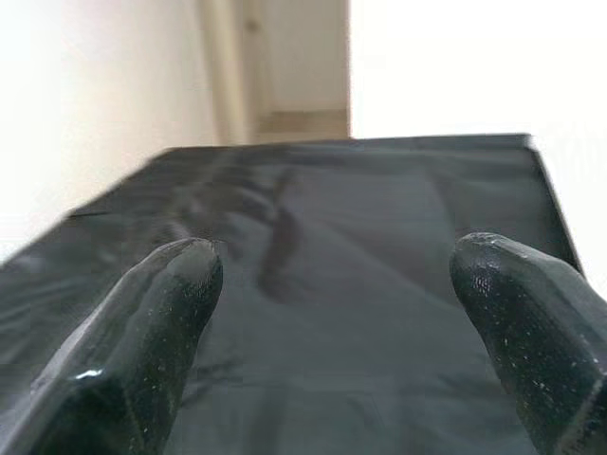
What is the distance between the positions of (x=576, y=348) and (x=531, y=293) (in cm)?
1.2

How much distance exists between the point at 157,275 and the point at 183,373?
2.0 centimetres

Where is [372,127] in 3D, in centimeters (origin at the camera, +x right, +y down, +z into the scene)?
(11.9, -18.2, 70.3)

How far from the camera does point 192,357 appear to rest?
0.264 ft

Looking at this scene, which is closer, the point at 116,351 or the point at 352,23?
the point at 116,351

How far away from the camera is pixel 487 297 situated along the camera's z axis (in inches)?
3.26

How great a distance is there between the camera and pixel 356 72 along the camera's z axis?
663mm

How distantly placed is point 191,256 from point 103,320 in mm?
25

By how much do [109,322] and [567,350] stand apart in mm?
74

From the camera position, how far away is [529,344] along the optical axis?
6.9cm

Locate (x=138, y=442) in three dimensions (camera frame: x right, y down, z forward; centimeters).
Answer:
(-2.8, 3.5, 6.3)

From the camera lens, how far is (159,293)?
6.9 centimetres

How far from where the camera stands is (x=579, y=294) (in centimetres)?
6.7

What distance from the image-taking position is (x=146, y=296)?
0.07m

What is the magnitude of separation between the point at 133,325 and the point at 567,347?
71 mm

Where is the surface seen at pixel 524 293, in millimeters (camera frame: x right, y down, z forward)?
(40, 12, 72)

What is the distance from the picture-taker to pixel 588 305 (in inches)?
2.54

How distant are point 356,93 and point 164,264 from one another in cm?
65.7

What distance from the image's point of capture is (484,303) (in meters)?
0.09
